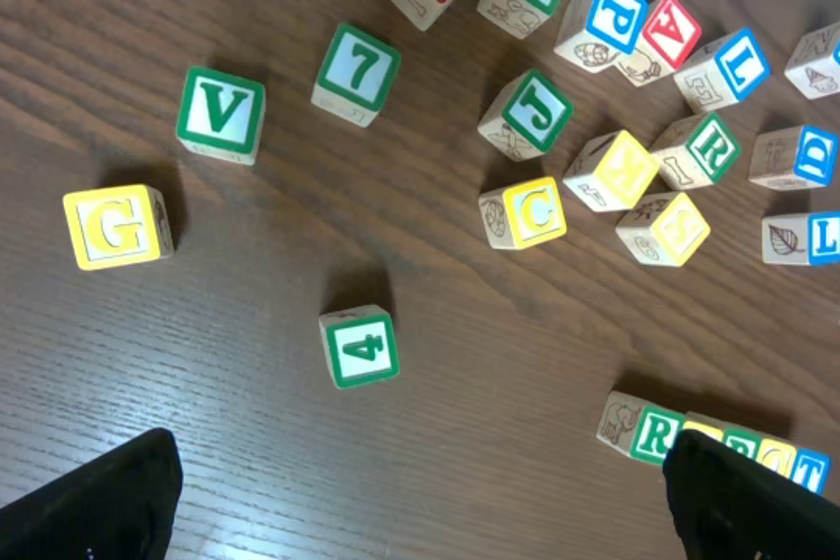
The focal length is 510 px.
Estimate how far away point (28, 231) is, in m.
0.22
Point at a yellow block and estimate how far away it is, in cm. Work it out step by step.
Pixel: (534, 209)
Endpoints: (527, 182), (542, 242)
Apparent size = √((542 − 527)² + (242 − 182)²) = 62 px
Real size ≈ 3.0 cm
Distance = focal length × real size ÷ apparent size = 510 × 3.0 ÷ 62 = 24.7 cm
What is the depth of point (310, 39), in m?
0.24
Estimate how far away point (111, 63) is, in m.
0.22
